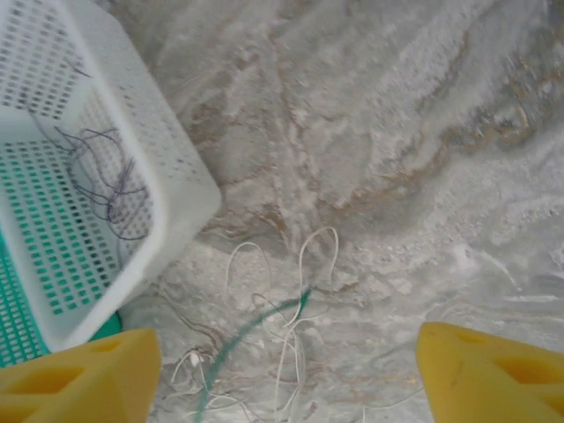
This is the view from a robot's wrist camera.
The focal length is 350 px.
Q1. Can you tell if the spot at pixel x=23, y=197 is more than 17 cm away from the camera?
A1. yes

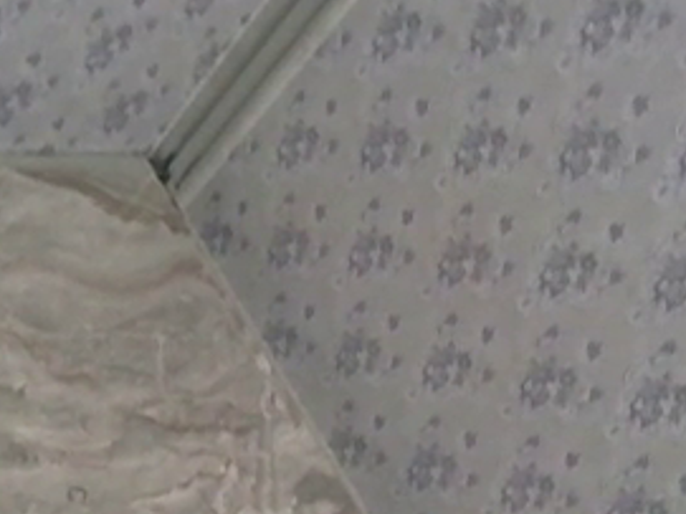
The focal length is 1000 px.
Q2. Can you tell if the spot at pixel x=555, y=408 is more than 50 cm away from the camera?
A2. yes

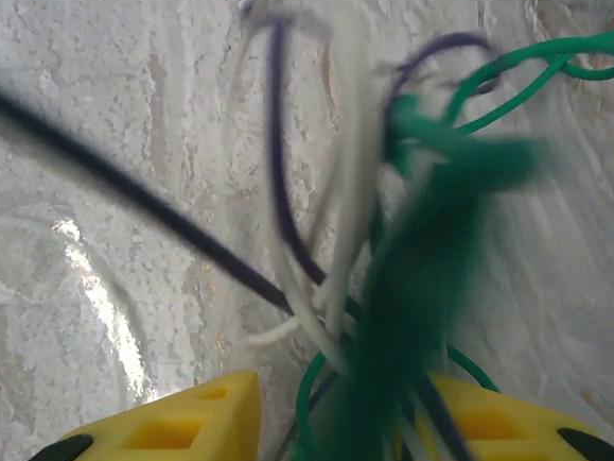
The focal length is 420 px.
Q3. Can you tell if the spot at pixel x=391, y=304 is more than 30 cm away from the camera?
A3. no

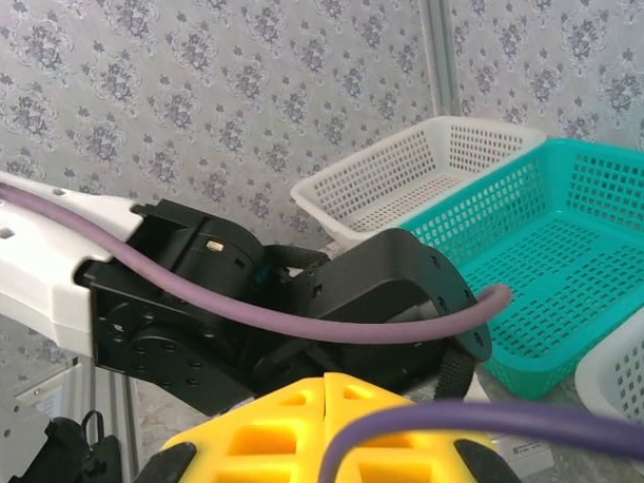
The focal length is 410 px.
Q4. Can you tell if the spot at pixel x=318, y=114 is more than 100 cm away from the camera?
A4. no

